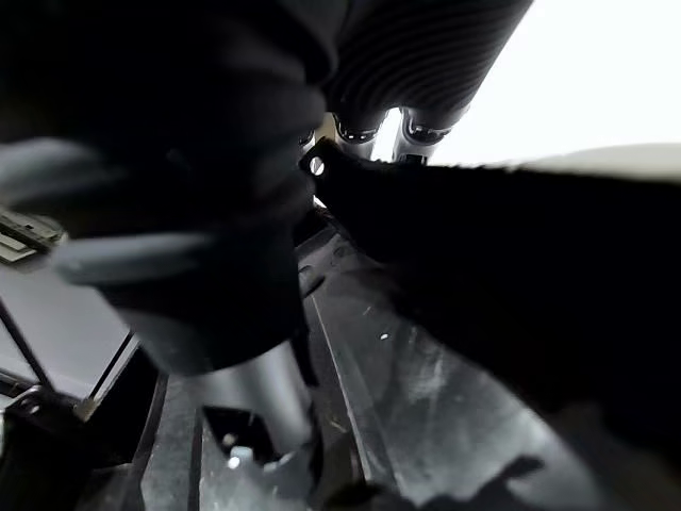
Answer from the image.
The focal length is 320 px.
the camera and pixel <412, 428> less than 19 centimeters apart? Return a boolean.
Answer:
True
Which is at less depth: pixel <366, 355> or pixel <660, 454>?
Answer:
Pixel <660, 454> sits closer.
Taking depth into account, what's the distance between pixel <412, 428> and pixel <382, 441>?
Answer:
Around 1.3 centimeters.
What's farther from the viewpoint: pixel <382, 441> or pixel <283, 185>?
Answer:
Pixel <382, 441> is more distant.
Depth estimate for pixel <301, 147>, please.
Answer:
I'd estimate 7.4 centimeters.
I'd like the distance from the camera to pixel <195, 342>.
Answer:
The depth is 8.5 centimeters.
